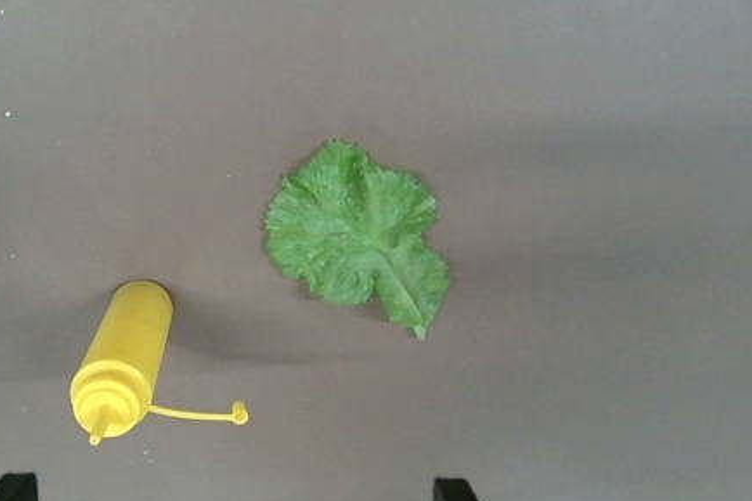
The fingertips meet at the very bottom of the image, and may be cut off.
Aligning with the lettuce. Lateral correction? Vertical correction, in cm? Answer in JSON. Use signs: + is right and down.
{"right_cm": 6.8, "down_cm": -3.4}
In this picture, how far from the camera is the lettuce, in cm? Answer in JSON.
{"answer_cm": 49.6}
